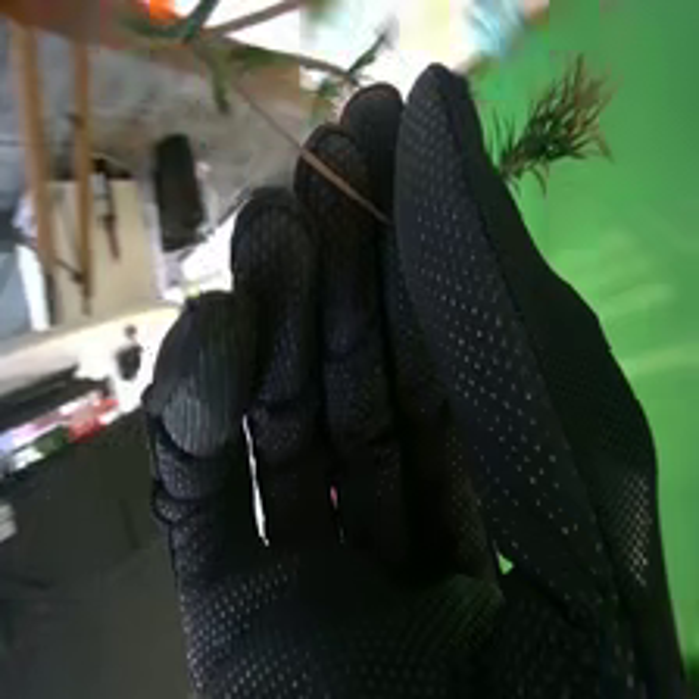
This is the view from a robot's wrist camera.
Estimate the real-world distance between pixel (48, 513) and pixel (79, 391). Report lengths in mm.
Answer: Straight line: 173 mm.
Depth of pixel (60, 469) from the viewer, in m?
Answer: Approximately 0.759 m.
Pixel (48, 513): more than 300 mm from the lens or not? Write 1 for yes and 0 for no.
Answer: 1
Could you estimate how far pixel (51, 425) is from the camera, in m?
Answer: Its depth is about 0.805 m.
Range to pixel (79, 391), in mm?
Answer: 839 mm.
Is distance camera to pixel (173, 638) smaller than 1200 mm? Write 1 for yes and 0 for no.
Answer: 1
